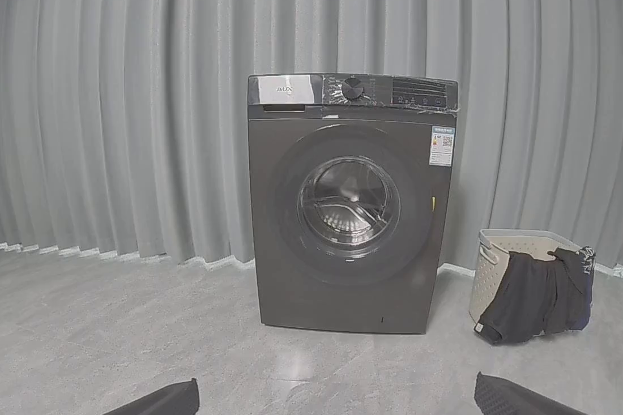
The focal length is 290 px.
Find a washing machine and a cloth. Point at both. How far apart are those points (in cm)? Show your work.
Washing machine: at (351, 156), depth ≈ 80.5 cm
Cloth: at (540, 295), depth ≈ 82.9 cm
Difference across the image ≈ 75.5 cm
Depth difference = 82.9 − 80.5 = 2.4 cm
Straight-line distance = √(difference across the image² + depth difference²) = √(75.5² + 2.4²) = 75.5 cm
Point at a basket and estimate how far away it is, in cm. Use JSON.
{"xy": [491, 244], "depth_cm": 94.7}
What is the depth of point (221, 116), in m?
1.293
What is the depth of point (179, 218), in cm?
145.1
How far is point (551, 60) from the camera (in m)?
1.128
